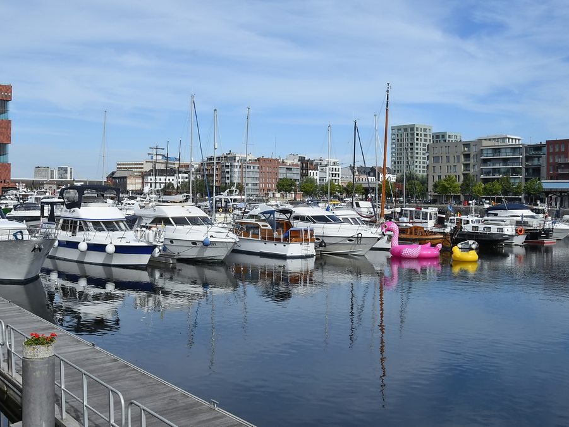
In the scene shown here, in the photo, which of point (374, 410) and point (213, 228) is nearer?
point (374, 410)

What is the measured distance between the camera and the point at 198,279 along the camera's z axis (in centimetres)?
3246

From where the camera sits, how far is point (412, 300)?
27.7 meters

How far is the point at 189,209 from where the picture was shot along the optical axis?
3936 centimetres

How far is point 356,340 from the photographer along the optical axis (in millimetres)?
20296

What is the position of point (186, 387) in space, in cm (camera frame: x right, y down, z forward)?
(-256, 453, 1501)

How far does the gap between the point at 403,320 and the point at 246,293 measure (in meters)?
8.34

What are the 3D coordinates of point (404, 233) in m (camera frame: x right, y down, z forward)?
(10.07, 1.71, 49.40)

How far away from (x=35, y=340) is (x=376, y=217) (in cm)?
5247

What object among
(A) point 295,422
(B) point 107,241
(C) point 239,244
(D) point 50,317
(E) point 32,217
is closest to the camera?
(A) point 295,422

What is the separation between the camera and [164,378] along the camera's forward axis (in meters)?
15.5

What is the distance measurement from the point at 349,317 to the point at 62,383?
14.8m

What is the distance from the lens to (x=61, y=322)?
71.4 feet

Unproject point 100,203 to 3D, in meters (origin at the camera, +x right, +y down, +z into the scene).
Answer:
(-13.11, -0.72, 40.87)

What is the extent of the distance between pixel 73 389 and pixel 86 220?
24409 mm

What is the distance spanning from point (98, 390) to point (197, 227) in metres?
26.6

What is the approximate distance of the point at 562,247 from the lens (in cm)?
5601

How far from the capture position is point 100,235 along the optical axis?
34.4 meters

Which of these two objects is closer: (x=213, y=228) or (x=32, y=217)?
(x=213, y=228)

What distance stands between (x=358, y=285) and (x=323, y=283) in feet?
6.31

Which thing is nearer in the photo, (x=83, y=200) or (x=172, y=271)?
(x=172, y=271)

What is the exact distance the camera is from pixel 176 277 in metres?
32.9

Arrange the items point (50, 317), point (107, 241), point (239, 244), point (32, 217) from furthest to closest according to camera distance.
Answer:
point (32, 217)
point (239, 244)
point (107, 241)
point (50, 317)
